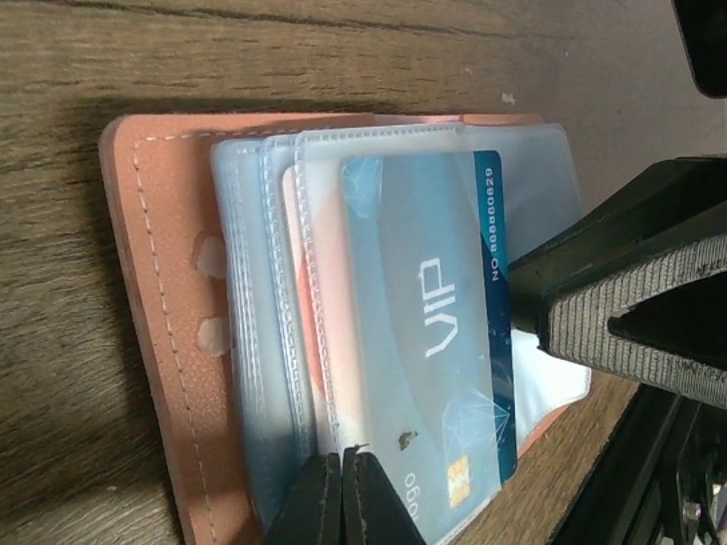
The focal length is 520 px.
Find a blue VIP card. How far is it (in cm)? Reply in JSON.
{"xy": [423, 211], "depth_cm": 10.6}
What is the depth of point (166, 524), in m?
0.082
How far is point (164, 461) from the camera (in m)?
0.082
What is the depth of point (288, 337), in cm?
8.5
